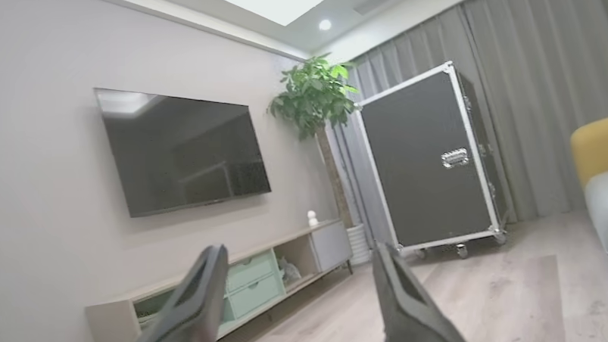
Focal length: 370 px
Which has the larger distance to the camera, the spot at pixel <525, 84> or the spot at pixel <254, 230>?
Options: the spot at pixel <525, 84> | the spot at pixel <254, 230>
the spot at pixel <525, 84>
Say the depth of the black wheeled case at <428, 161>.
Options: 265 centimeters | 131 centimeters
265 centimeters
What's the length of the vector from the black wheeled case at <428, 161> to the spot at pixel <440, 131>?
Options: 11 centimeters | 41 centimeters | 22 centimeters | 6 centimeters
22 centimeters
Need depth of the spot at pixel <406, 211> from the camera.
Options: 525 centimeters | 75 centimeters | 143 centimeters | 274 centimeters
274 centimeters
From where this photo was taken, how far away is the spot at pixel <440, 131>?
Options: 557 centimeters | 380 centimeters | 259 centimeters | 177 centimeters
259 centimeters
